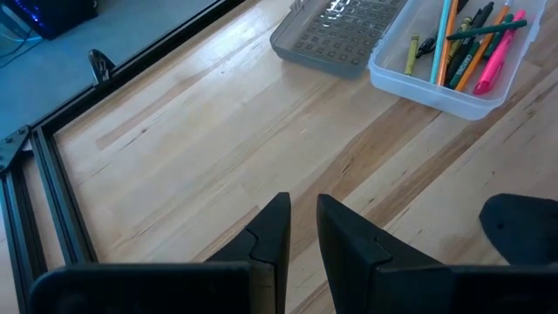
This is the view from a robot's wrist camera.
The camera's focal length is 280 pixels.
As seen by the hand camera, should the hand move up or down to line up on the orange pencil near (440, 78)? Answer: up
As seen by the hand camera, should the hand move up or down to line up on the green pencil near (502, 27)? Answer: up
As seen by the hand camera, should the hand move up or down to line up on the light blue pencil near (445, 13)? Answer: up
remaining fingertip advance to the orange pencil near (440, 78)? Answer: 22.1cm
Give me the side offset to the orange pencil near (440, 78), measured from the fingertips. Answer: right by 16.3cm
